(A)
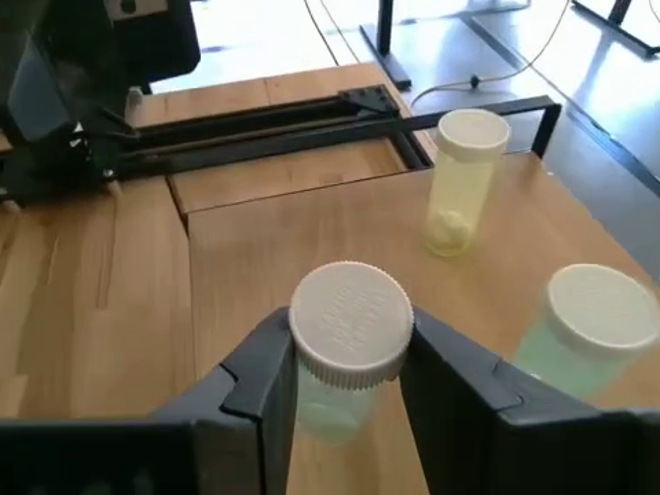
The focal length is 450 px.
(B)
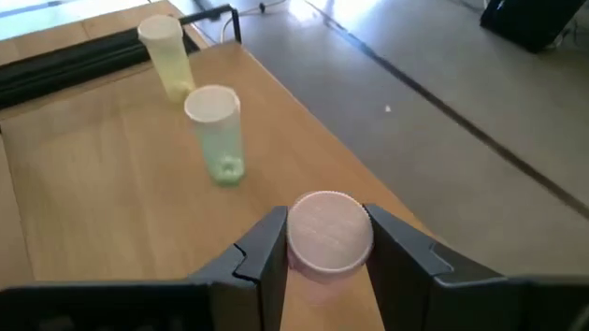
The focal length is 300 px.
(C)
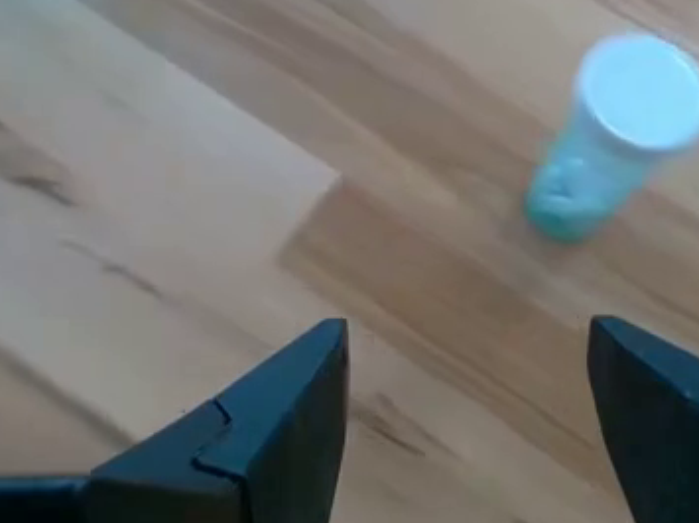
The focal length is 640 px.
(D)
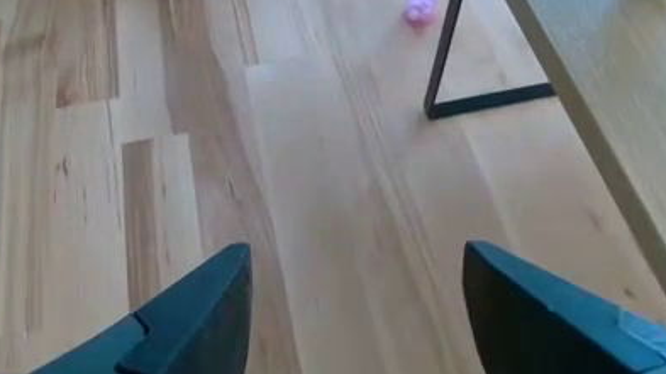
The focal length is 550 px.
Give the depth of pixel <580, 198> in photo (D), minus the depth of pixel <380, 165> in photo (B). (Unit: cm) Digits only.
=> -108.2
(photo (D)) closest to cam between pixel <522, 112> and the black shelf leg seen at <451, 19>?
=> black shelf leg seen at <451, 19>
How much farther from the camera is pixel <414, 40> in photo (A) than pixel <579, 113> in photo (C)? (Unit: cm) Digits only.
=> 244.1
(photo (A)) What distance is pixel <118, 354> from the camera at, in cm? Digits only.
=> 33.9
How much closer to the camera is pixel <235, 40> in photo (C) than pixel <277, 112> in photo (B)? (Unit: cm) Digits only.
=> 3.8
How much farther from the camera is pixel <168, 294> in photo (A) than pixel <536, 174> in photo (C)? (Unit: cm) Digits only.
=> 19.6
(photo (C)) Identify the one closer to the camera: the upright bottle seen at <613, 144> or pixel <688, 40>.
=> upright bottle seen at <613, 144>
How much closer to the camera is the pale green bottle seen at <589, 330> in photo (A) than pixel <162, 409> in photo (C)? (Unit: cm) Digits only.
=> 5.5
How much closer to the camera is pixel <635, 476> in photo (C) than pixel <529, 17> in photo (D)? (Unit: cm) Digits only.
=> 13.3
